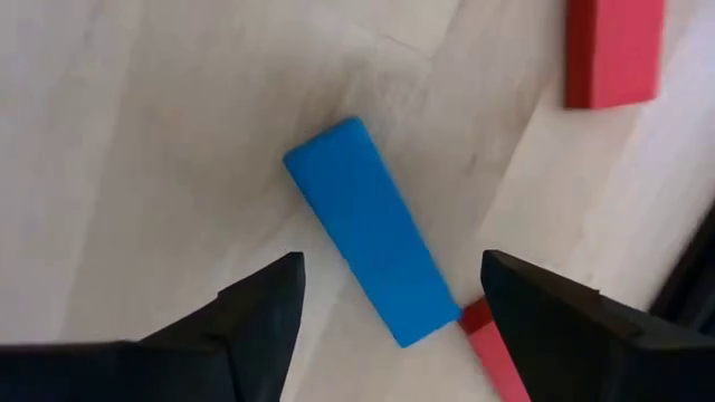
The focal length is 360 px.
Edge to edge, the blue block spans 3 centimetres.
